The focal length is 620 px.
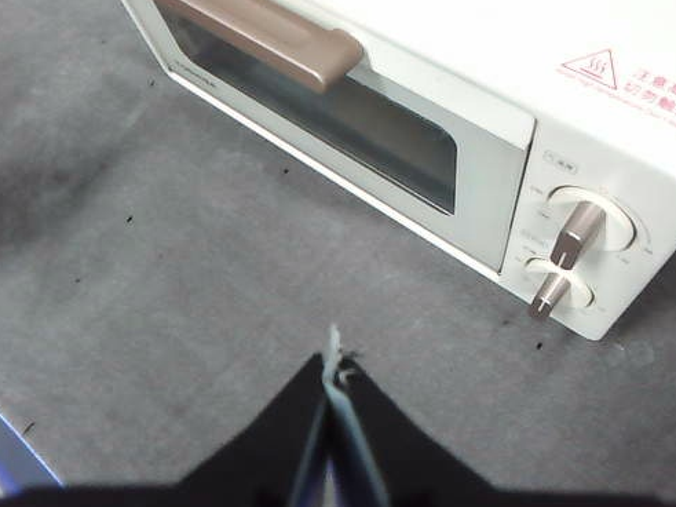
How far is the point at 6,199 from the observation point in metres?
0.479

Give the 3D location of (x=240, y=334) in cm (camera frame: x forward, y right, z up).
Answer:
(41.3, -6.5, -5.4)

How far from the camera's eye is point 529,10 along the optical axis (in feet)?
0.770

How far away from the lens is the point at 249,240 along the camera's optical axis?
43.9cm

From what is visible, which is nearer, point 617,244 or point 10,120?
point 617,244

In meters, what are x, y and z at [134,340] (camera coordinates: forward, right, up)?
(0.420, -0.138, -0.059)

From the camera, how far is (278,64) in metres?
0.263

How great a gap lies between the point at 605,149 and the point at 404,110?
3.84 inches

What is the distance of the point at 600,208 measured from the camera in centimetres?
23.9

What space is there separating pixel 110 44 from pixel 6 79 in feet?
0.308

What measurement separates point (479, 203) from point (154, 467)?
25.4cm

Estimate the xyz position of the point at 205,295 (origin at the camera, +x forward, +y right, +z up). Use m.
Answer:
(0.427, -0.091, -0.029)

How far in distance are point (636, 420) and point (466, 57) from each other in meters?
0.248

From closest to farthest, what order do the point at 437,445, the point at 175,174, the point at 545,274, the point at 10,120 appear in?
the point at 437,445, the point at 545,274, the point at 175,174, the point at 10,120

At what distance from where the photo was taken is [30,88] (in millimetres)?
521

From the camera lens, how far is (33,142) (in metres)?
0.497

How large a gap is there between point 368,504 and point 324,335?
0.317 meters

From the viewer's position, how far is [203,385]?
15.85 inches

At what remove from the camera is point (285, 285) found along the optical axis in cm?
42.2

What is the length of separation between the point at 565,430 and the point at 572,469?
0.83 inches

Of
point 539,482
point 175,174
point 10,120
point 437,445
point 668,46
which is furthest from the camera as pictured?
point 10,120

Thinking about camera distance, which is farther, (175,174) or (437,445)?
(175,174)
